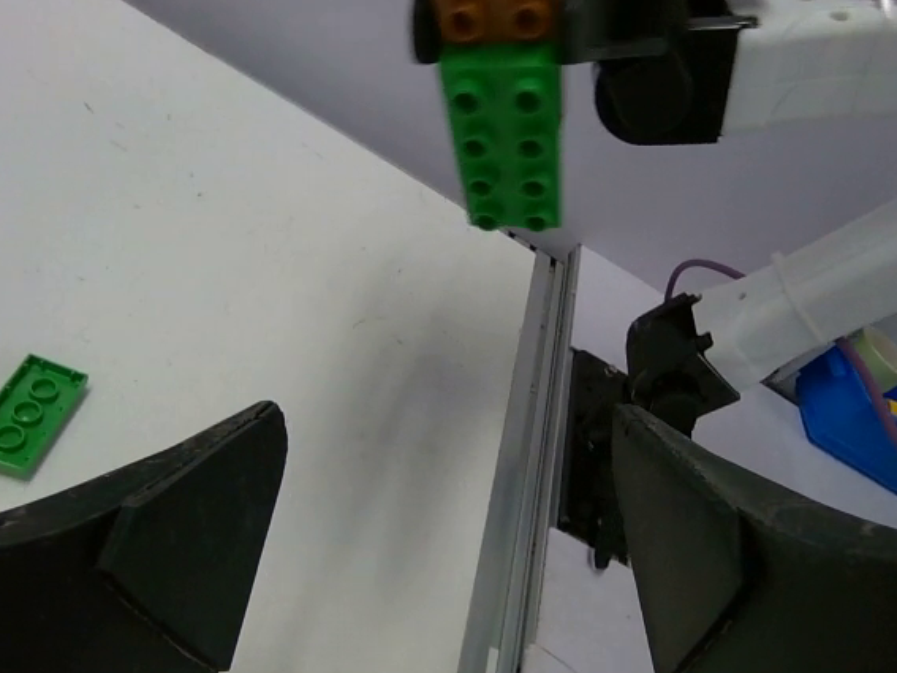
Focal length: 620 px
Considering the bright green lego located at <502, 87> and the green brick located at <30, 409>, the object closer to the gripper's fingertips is the bright green lego.
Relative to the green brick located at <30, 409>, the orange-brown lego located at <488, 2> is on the right in the image.
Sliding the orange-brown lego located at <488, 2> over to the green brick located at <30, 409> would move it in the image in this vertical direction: down.
